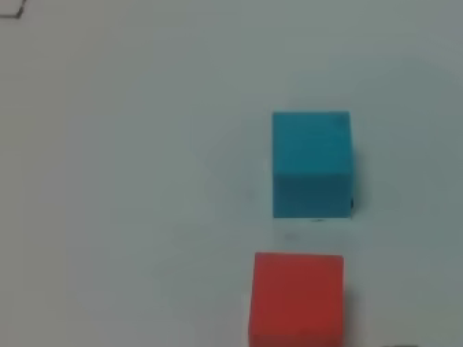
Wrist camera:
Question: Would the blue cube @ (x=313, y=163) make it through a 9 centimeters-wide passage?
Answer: Yes.

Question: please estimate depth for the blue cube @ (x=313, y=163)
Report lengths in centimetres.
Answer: 41.2 centimeters.

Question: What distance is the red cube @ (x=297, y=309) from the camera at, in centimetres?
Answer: 36.2 centimeters.

